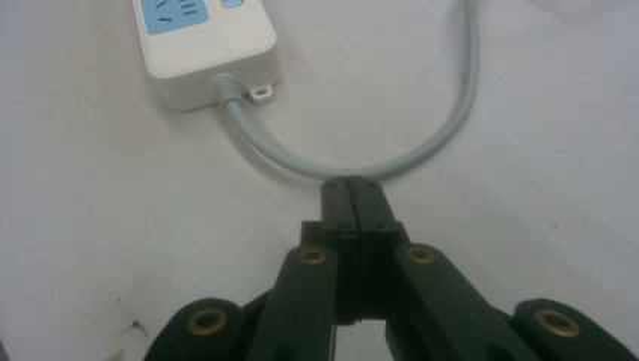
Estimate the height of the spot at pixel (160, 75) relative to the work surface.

about 1.1 inches

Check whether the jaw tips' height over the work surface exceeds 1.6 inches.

yes

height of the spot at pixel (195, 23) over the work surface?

about 1.1 inches

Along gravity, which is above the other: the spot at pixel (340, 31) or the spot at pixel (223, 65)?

the spot at pixel (223, 65)

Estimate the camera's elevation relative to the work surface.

about 6.1 inches

